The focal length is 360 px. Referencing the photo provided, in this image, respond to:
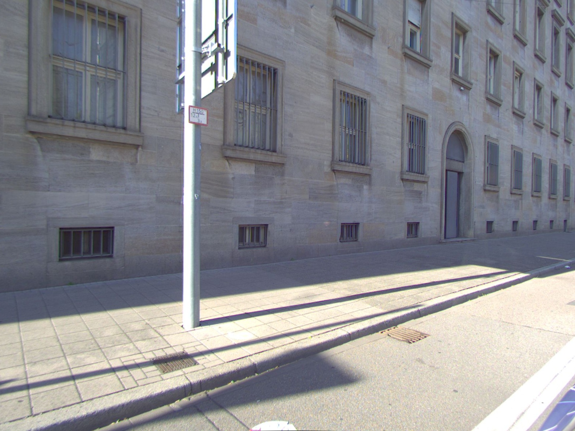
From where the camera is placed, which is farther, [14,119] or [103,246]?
[103,246]

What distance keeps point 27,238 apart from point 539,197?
24458 millimetres

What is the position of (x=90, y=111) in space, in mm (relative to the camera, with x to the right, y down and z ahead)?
(-3452, -1746, 6306)

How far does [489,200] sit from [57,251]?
1680 cm

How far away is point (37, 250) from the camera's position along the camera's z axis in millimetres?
5664

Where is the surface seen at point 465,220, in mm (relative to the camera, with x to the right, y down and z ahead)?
(7766, 198, 15419)

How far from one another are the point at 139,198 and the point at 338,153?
5.42 m

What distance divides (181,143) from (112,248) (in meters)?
2.28

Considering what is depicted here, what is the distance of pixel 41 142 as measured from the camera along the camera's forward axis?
18.6 feet

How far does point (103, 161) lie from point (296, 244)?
15.4 feet

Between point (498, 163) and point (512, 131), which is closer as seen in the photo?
point (498, 163)

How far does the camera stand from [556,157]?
2261 centimetres

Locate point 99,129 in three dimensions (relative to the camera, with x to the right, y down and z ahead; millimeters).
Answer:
(-3164, -1396, 6050)

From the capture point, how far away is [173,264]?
702cm

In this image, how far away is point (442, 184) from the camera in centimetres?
1357

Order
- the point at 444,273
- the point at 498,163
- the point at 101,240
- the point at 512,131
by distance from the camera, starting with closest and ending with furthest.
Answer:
the point at 101,240 < the point at 444,273 < the point at 498,163 < the point at 512,131

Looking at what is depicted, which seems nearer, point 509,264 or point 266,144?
point 266,144

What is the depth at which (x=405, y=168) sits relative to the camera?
11.9m

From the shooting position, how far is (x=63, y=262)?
587cm

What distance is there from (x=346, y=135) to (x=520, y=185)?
44.0ft

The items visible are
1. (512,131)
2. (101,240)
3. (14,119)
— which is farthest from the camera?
(512,131)

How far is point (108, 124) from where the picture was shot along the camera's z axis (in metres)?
6.31

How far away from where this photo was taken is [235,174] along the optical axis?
787 centimetres
